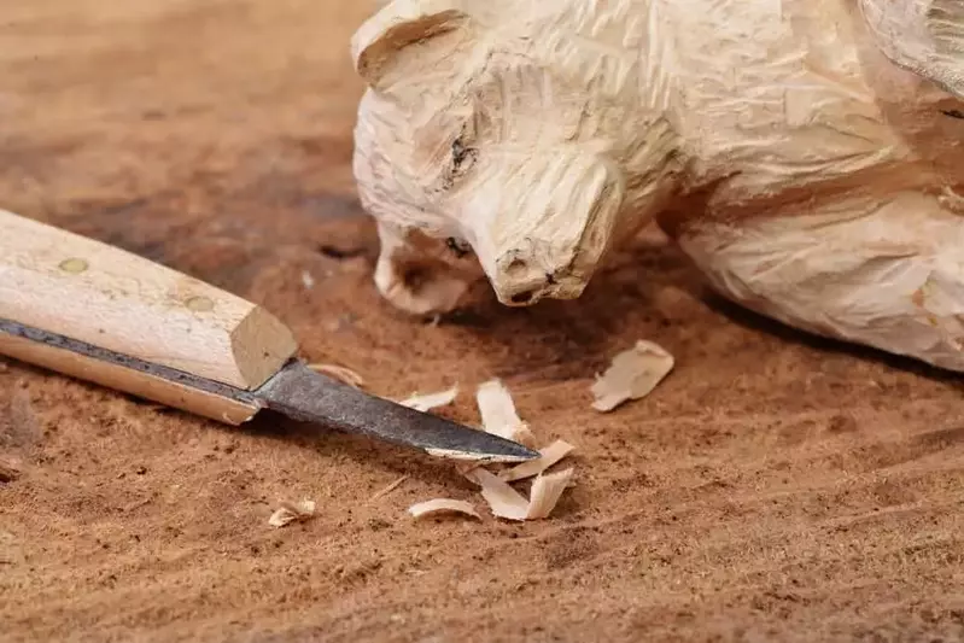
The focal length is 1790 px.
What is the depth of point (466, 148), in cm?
26.8
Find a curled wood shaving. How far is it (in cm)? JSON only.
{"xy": [516, 500], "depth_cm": 25.5}
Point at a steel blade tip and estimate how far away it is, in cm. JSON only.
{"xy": [381, 419], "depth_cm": 26.0}
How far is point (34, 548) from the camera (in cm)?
24.5
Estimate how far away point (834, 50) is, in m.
0.27
